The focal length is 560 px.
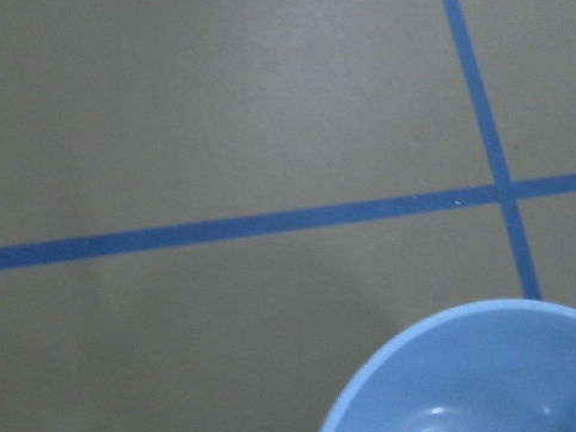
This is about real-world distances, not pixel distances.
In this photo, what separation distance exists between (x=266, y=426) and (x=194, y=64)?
172 mm

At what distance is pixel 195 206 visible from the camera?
0.254 meters

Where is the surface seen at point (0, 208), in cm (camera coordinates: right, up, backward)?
(-12.3, 0.3, -23.4)

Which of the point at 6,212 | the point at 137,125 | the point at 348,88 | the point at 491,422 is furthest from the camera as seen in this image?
the point at 348,88

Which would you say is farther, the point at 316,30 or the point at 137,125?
the point at 316,30

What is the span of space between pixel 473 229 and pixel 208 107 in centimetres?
14.4

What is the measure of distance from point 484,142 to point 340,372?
142mm

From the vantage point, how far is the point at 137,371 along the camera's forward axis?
23.0 centimetres

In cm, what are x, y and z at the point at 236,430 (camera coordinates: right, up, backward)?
(-2.2, -9.1, -23.3)

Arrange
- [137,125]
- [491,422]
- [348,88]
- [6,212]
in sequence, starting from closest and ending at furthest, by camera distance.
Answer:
1. [491,422]
2. [6,212]
3. [137,125]
4. [348,88]

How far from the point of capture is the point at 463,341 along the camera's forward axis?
19.3 centimetres

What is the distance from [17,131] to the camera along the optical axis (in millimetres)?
244

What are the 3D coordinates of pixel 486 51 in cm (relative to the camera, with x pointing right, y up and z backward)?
(10.8, 8.9, -31.4)

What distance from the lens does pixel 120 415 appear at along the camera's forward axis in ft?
0.735

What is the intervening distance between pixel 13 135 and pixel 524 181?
25.1 cm

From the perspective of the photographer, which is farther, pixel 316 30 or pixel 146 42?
pixel 316 30

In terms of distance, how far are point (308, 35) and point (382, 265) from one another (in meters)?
0.123

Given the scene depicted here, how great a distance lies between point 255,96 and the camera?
27.5 centimetres

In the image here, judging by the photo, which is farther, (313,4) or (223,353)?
(313,4)

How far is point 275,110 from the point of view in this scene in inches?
10.85

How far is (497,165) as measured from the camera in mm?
297

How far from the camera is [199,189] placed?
0.841 feet

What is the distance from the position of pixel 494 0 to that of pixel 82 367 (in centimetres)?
28.9
